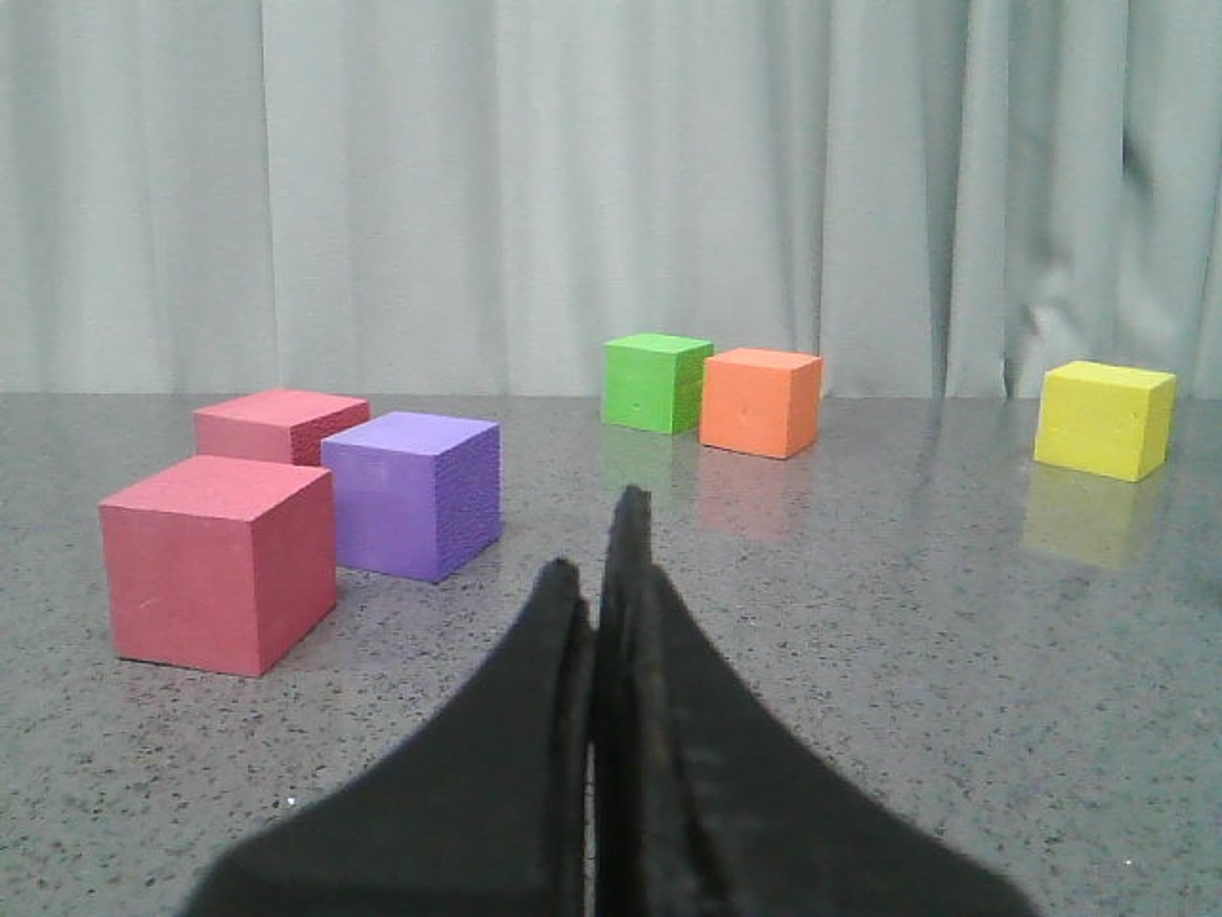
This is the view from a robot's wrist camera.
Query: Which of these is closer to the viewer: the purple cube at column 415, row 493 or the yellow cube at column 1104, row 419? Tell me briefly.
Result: The closer one is the purple cube.
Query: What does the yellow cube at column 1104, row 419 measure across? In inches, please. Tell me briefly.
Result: 3 inches, roughly.
